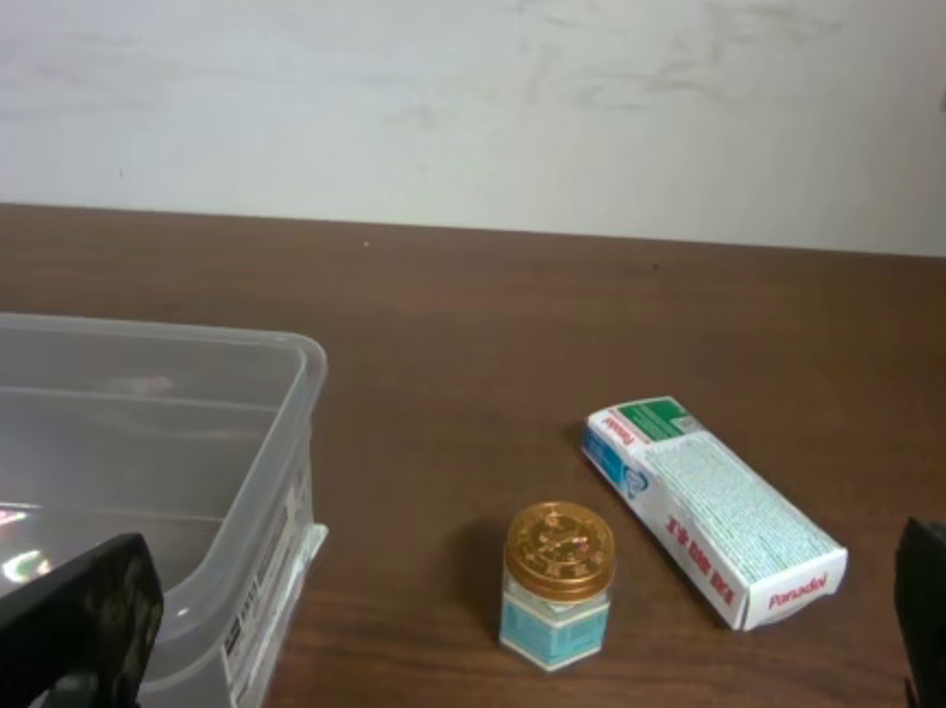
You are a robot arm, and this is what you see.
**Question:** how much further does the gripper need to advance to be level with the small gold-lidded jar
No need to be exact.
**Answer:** 5 in

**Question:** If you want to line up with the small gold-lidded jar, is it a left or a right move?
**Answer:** right

